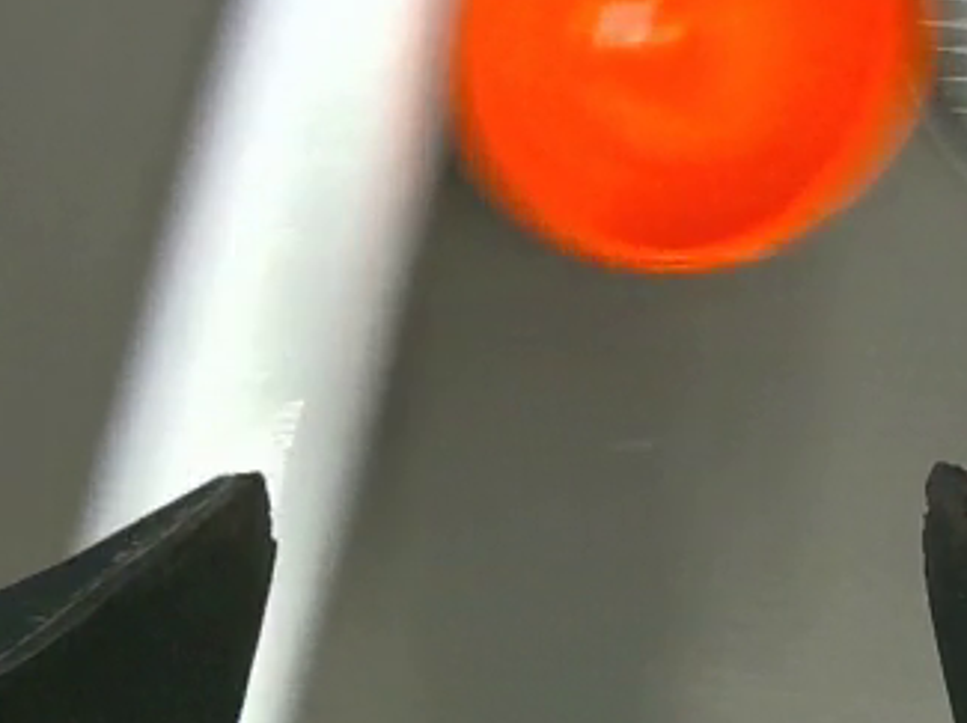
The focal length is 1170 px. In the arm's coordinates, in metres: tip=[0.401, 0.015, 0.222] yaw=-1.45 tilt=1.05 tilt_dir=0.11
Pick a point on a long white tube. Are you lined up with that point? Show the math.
Long white tube: at (260, 352)
Where the gripper would land if lowered vertically: (596, 539)
Gap right in the image ≈ -0.090 m
Gap up in the image ≈ 0.048 m
Image right, in the arm's axes = (cos(yaw), sin(yaw)) = (cos(-1.45), sin(-1.45)) = (0.121, -0.993)
Image up, in the arm's axes = (-sin(yaw), cos(yaw)) = (0.993, 0.121)
Move = gap right * image right + gap up * image up = -0.090 * (0.121, -0.993) + 0.048 * (0.993, 0.121) = (0.037, 0.095) m
Target = tip + move = (0.401, 0.015) + (0.037, 0.095) = (0.438, 0.110) m
Distance to move = sqrt(0.037^2 + 0.095^2) = 0.102 m
Lined up (within 0.02 m)? 0.102 >= 0.02, so no
